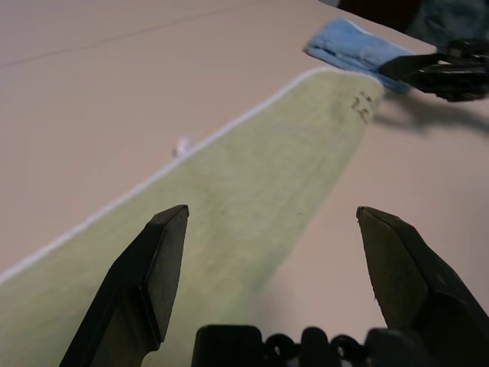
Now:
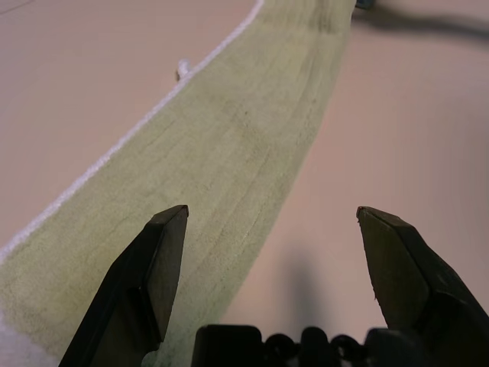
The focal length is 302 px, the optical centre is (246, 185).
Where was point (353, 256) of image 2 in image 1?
[368, 308]
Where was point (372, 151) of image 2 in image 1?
hidden
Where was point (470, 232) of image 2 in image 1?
hidden
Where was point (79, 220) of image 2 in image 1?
hidden
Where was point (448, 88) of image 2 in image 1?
[464, 178]
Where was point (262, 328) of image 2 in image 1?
hidden
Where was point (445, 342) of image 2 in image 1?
on the gripper
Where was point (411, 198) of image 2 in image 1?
hidden
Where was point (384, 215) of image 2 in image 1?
on the gripper
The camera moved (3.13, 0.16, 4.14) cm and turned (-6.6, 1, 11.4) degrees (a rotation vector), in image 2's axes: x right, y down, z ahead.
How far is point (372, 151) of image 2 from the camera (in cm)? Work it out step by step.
Match in image 1: hidden, so can't triangulate
Depth ~ 22.7 cm
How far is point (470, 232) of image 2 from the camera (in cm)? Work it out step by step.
Match in image 1: hidden, so can't triangulate
Depth ~ 18.9 cm
